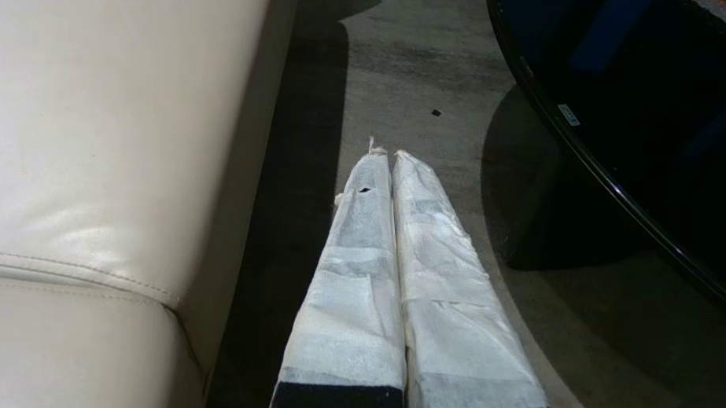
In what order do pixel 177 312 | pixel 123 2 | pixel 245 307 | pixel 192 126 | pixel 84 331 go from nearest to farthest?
pixel 84 331, pixel 177 312, pixel 192 126, pixel 123 2, pixel 245 307

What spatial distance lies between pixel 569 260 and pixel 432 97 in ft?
1.429

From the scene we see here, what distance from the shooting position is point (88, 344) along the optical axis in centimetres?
28.2

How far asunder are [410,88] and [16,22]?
2.592ft

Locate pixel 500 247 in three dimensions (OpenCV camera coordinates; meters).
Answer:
(0.235, 0.075, 0.887)

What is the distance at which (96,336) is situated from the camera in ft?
0.937

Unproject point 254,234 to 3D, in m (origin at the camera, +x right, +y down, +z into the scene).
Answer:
(-0.178, 0.051, 0.819)

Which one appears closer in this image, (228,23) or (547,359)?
(228,23)

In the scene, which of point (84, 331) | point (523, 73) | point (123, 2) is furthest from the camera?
point (523, 73)

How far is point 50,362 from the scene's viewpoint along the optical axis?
0.271 m

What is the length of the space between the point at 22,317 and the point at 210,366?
0.538 ft

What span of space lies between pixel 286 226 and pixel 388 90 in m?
0.398

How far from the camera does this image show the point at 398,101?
1056mm

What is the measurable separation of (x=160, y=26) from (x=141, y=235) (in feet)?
0.663

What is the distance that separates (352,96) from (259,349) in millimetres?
552

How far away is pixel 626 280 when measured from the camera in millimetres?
893

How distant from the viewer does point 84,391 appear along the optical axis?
0.267 metres

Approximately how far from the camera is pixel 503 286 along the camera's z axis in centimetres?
83.0

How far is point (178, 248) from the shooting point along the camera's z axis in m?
0.333

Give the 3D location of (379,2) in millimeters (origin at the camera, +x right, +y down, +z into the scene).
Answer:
(39, -496, 1248)

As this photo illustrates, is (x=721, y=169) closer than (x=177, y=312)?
No

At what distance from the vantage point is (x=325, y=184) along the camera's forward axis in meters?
0.905

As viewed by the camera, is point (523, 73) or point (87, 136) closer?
point (87, 136)
